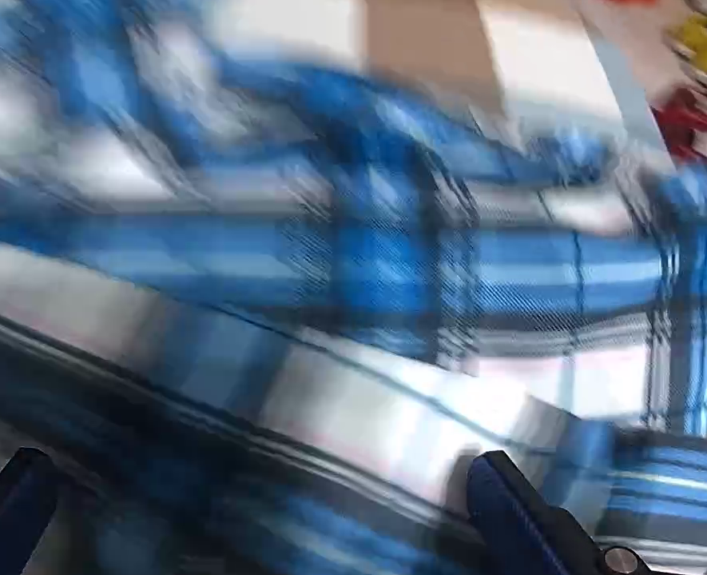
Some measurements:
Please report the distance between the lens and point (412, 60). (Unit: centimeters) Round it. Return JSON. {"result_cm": 19}
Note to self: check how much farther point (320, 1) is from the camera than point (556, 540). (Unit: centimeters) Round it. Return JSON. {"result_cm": 12}
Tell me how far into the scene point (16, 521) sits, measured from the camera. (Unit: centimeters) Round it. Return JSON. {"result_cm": 7}
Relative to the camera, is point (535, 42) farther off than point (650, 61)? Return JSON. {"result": false}
